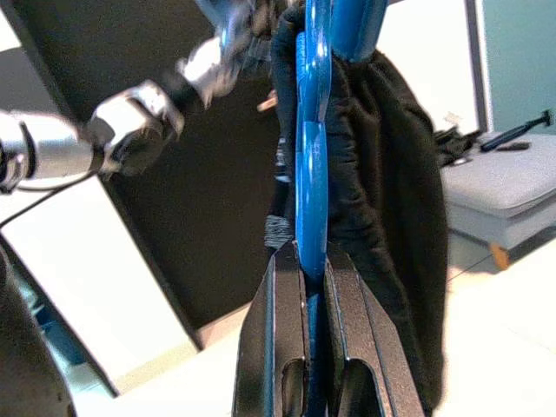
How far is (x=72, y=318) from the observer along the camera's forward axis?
40.10 inches

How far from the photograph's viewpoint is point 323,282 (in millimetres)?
85

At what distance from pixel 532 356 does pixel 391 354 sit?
3.499 feet

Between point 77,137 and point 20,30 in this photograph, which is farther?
point 20,30

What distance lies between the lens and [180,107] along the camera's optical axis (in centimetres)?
38.2

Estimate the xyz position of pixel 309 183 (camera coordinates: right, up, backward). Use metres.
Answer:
(0.006, 0.004, -0.084)

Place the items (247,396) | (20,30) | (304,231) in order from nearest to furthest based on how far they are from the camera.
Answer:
(247,396), (304,231), (20,30)

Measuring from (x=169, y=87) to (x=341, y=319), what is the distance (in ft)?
1.203

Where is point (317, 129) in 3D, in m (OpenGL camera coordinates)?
(0.009, 0.018, -0.089)

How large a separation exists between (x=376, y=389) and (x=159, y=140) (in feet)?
1.205

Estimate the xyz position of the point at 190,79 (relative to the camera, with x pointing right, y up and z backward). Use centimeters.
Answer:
(-10.0, 13.2, -37.7)

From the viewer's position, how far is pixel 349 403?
68 millimetres

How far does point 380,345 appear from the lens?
0.219ft

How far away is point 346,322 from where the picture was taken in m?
0.070

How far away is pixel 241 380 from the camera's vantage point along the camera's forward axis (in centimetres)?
6.4

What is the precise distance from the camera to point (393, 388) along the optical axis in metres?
0.060

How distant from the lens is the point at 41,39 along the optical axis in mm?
892

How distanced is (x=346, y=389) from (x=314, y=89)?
0.221ft

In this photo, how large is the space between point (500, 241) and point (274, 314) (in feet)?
3.545

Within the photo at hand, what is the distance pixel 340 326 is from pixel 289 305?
0.011 meters

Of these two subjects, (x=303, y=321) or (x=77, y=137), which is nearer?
(x=303, y=321)

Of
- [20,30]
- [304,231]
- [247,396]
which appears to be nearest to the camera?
[247,396]

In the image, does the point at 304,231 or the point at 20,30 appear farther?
the point at 20,30
